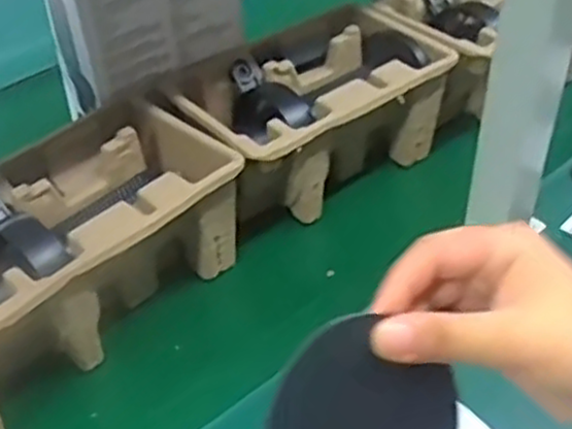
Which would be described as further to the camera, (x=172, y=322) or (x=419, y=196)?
(x=419, y=196)

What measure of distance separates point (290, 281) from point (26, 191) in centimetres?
23.2

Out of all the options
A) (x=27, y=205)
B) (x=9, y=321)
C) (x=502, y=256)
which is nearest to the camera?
(x=502, y=256)

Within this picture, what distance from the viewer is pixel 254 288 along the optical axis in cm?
64.6

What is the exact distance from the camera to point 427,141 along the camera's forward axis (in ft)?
2.35

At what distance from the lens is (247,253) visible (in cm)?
65.0

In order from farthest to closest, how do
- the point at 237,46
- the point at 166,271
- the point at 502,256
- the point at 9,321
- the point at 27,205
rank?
the point at 237,46 → the point at 166,271 → the point at 27,205 → the point at 9,321 → the point at 502,256

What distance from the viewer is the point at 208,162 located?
0.59 meters

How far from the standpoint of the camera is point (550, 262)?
0.31 m

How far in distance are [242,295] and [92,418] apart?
0.517 feet

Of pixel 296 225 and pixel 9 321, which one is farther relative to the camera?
pixel 296 225

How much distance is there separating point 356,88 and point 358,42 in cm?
9.0

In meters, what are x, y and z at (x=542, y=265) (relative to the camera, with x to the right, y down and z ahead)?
(0.103, 0.021, 0.310)

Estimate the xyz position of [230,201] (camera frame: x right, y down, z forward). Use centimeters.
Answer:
(-4.3, -1.0, 59.3)

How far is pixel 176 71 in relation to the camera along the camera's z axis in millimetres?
664

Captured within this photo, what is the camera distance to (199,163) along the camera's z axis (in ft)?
1.98

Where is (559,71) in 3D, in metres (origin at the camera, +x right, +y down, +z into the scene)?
(0.189, -0.098, 0.542)

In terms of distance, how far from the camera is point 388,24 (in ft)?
2.36

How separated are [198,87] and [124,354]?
0.24 meters

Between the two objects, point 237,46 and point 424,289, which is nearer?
point 424,289

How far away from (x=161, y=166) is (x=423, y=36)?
0.851ft

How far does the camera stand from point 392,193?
28.83 inches

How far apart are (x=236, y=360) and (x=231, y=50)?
0.27 metres
